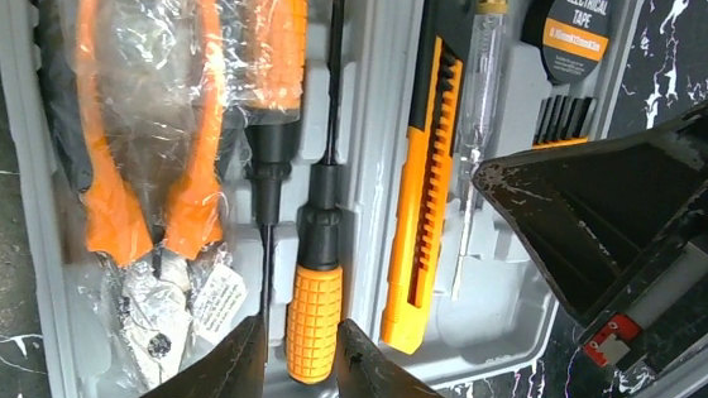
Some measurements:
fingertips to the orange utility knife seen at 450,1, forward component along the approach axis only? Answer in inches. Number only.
4.3
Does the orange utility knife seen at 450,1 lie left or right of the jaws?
right
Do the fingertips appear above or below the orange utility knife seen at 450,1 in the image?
below
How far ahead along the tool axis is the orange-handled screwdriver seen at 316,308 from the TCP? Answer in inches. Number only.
1.4
